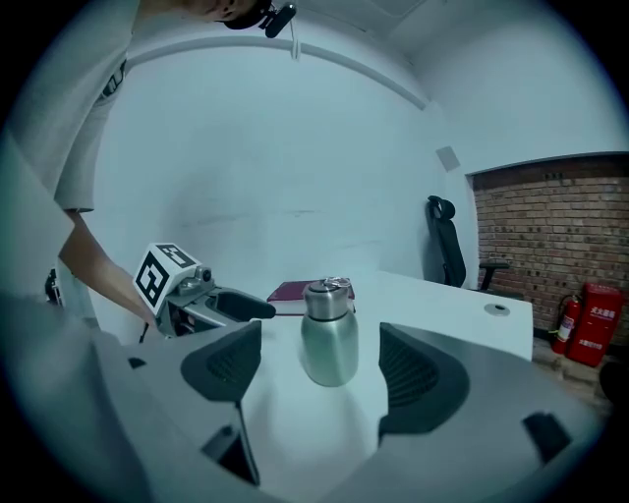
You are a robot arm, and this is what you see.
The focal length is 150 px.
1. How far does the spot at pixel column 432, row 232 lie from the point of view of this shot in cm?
92.5
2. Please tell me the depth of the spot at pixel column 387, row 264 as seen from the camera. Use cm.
74.4
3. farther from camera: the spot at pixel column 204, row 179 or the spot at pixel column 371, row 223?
spot at pixel column 371, row 223
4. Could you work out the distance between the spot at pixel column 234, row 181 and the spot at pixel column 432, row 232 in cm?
124.0
